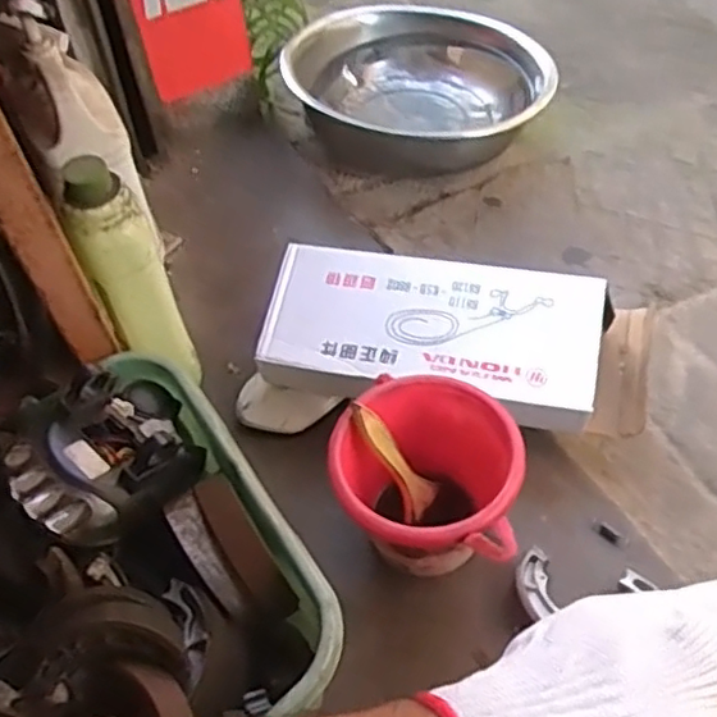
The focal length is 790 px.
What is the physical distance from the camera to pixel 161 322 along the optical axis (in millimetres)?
757

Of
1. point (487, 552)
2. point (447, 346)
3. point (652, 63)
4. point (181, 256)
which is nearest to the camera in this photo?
point (487, 552)

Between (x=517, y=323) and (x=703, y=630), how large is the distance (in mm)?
544

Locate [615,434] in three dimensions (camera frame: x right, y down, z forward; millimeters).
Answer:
(243, 73, 748)

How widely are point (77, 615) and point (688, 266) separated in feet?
2.637

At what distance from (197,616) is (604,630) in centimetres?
37.4

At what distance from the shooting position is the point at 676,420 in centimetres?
81.4

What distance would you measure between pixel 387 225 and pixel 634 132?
0.437 m

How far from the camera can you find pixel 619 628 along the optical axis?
9.38 inches

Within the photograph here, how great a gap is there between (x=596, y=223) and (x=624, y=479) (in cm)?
38.8

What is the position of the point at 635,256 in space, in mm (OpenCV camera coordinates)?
(339, -123, 980)

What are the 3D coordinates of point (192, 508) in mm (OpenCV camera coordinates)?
(-121, 110, 576)

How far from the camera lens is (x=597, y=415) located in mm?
753

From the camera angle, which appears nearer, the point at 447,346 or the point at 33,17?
the point at 447,346

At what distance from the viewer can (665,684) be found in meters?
0.216

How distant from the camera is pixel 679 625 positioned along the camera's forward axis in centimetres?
23.3

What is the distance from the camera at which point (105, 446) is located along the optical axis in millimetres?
602

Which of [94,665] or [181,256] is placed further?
[181,256]

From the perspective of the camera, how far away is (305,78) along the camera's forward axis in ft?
3.593

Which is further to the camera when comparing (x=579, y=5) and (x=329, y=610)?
(x=579, y=5)

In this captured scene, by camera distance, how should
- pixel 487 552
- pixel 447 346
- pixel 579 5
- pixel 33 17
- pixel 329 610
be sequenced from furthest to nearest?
1. pixel 579 5
2. pixel 33 17
3. pixel 447 346
4. pixel 487 552
5. pixel 329 610

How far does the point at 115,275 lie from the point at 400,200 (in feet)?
1.556

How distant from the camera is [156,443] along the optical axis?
575 millimetres
